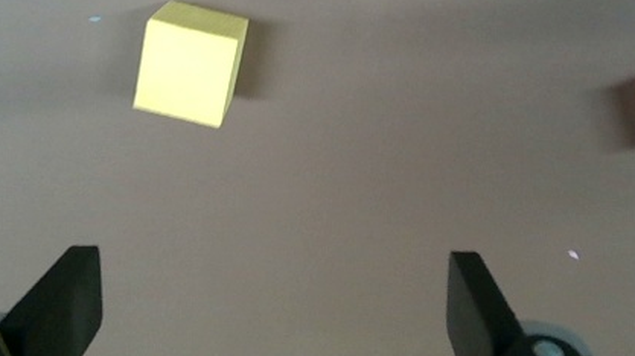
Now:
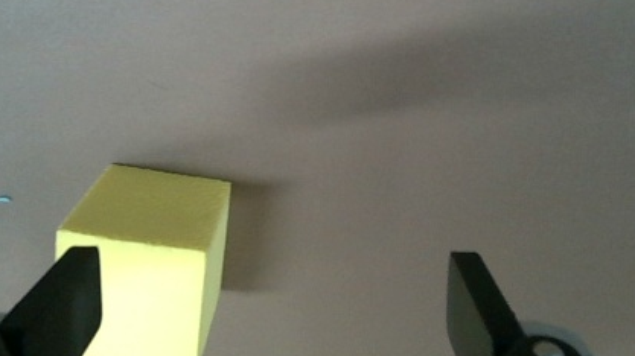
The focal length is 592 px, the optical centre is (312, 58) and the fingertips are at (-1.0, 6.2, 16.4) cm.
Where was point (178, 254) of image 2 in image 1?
[220, 39]
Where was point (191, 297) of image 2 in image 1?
[224, 67]
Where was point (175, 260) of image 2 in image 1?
[218, 42]
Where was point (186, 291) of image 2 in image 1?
[221, 62]
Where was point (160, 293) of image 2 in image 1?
[205, 63]
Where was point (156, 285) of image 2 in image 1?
[203, 57]
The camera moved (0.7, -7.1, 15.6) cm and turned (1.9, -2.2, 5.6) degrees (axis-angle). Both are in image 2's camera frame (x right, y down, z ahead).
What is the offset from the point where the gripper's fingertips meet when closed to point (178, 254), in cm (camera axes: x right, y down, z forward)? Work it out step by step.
Match in image 1: (220, 39)
Lens distortion: small
Corrected for the turn = (220, 39) rotated by (-1.9, 2.2, -5.6) degrees = (243, 67)
Shift in y = 67 - 254 = -187 px
Pixels from centre = 67 - 58 = 9 px
Depth = (focal length * move down - pixels from centre * move ahead) / shift = (592 * (-7.1) - 9 * 15.6) / (-187) = (-4203.2 - 140.4) / (-187) = -4343.6 / (-187) = 23.2 cm
Right of the camera = (x - centre x) * depth / focal length = (178 - 312) * 23.2 / 592 = -5.3 cm
Down from the camera = (y - centre y) * depth / focal length = (254 - 58) * 23.2 / 592 = 7.7 cm
Offset = (right, down, depth) - fingertips = (-5.3, 7.7, 23.2) - (-1.0, 6.2, 16.4) = (-4.3, 1.5, 6.8) cm
Between the fingers? no
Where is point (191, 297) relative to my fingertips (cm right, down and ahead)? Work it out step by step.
Match in image 1: (224, 67)
Lens distortion: small
Corrected for the turn = (224, 67) rotated by (-1.9, 2.2, -5.6) degrees = (249, 94)
Shift in y = 94 - 297 = -203 px
Pixels from centre = 94 - 58 = 36 px
Depth = (focal length * move down - pixels from centre * move ahead) / shift = (592 * (-7.1) - 36 * 15.6) / (-203) = (-4203.2 - 561.6) / (-203) = -4764.8 / (-203) = 23.5 cm
Right of the camera = (x - centre x) * depth / focal length = (191 - 312) * 23.5 / 592 = -4.8 cm
Down from the camera = (y - centre y) * depth / focal length = (297 - 58) * 23.5 / 592 = 9.5 cm
Offset = (right, down, depth) - fingertips = (-4.8, 9.5, 23.5) - (-1.0, 6.2, 16.4) = (-3.8, 3.3, 7.1) cm
Between the fingers? no
